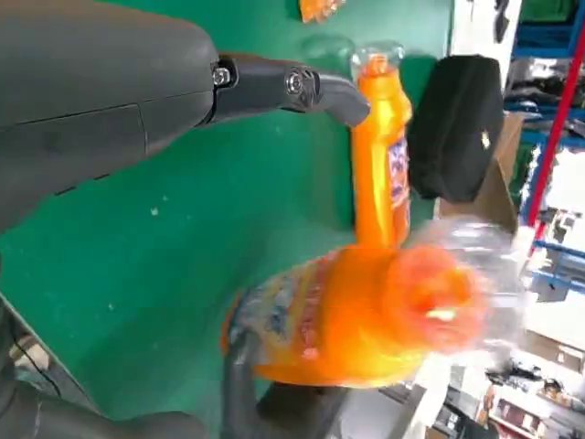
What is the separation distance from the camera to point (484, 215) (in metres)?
0.956

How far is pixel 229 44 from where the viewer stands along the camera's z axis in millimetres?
337

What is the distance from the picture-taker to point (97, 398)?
314 mm

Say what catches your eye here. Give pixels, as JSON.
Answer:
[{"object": "held bottle", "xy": [386, 312]}]

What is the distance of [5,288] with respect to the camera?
23.8 centimetres

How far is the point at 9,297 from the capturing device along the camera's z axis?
0.241 meters
